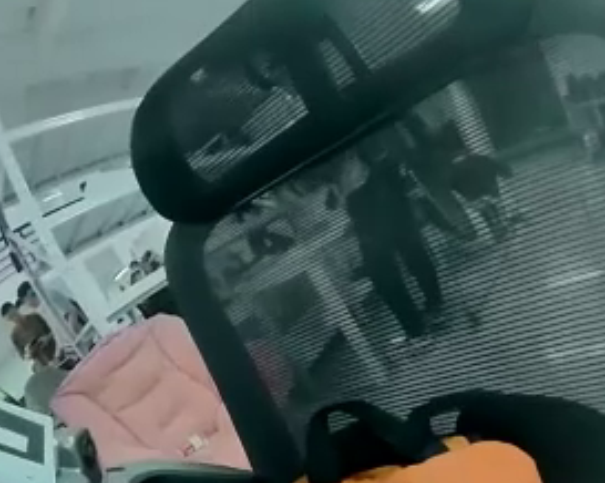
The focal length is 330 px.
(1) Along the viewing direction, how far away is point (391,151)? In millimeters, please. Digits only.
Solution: 285
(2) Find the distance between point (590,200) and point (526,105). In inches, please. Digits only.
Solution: 3.3
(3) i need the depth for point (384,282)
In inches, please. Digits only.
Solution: 11.6
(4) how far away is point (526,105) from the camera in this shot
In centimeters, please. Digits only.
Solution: 21.2
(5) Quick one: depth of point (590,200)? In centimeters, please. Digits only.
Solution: 18.6
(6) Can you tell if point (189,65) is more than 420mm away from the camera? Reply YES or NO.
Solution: NO.
